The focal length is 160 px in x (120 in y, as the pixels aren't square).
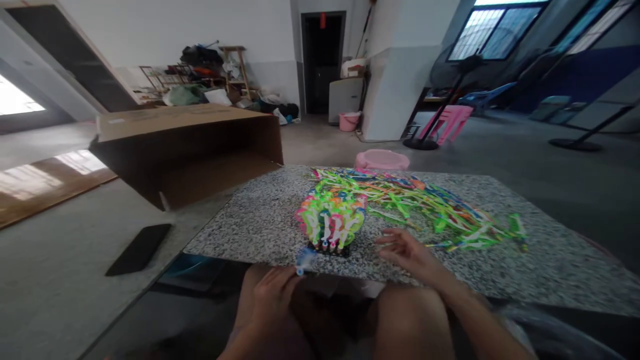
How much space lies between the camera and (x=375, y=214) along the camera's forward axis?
54.7 centimetres

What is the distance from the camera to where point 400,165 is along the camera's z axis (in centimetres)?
98.6

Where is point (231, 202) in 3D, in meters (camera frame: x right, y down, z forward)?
(-0.315, 0.106, 0.616)

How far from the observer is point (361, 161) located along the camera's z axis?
1.04m

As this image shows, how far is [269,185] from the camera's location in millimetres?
709

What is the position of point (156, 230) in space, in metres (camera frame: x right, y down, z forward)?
(-0.500, 0.205, 0.506)

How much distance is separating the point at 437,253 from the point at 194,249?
0.67m

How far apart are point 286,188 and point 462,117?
2.52m

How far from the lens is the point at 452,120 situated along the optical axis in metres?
1.97

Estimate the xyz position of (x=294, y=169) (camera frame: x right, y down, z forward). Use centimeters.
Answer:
(-9.4, -8.4, 81.2)

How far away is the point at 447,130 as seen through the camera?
215.3 centimetres

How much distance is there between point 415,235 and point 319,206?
33.8 cm

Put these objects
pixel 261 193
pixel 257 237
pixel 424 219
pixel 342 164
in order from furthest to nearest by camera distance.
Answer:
1. pixel 342 164
2. pixel 261 193
3. pixel 424 219
4. pixel 257 237

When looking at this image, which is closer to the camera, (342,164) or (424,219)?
(424,219)

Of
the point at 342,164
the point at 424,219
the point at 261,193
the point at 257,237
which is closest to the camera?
the point at 257,237

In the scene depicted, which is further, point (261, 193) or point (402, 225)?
point (261, 193)

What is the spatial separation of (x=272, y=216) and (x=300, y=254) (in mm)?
192

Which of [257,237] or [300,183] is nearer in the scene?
[257,237]

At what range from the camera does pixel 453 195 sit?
602 millimetres

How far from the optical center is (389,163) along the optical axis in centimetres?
100.2

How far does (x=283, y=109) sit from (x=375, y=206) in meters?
3.34

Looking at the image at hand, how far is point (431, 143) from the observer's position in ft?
7.55

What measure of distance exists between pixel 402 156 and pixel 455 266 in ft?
2.83
